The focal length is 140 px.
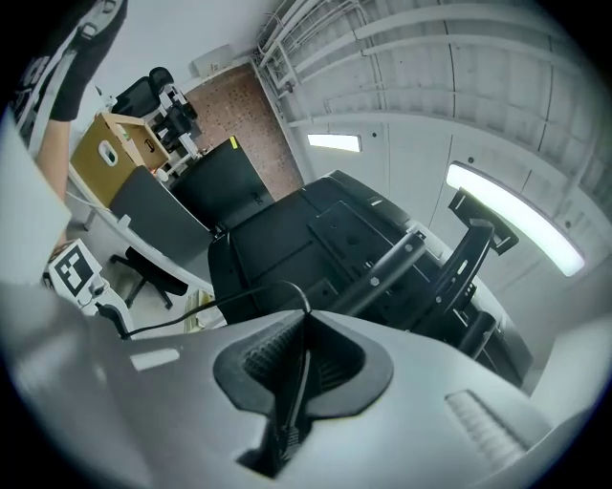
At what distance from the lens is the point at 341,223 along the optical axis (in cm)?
35.3

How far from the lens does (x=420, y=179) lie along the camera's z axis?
130.4cm

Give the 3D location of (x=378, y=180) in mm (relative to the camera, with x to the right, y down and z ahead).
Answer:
(1004, -900, 1885)

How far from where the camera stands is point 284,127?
2624 millimetres

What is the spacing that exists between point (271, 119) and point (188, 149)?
5.827 feet

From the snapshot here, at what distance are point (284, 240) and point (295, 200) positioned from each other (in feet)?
0.633

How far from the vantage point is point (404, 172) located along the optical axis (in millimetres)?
1443

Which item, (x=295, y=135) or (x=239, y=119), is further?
(x=295, y=135)

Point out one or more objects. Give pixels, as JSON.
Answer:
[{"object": "cable", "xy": [305, 368]}]

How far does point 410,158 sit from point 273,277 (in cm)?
179.5

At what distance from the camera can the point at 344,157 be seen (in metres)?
2.179

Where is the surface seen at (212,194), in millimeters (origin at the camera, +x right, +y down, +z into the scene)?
(-439, -217, 569)

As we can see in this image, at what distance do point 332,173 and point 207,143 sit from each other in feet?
10.002

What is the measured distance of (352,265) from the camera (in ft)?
0.962

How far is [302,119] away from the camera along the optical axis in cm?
223.7

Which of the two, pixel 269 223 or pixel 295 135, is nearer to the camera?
pixel 269 223

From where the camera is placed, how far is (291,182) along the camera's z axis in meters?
3.622

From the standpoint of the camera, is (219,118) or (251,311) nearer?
(251,311)
